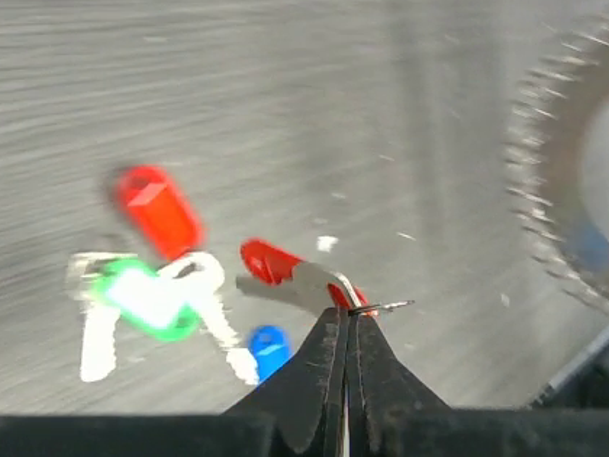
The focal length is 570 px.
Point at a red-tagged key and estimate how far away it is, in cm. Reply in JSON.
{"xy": [147, 195], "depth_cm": 23.3}
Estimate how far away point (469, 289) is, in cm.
40.5
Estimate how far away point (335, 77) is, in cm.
31.2
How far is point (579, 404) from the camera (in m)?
0.51
